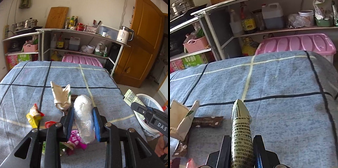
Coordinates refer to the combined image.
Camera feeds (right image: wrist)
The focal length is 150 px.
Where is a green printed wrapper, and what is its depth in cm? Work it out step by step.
Pixel: (242, 141)
Edges: (231, 142), (252, 142)
Apparent size = 252 - 231 = 21 px
Actual size ≈ 1.5 cm
Depth = focal length * actual size / apparent size = 150 * 1.5 / 21 = 10.7 cm
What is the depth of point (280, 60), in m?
0.375
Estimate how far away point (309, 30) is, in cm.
99.2
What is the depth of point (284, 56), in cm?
38.3
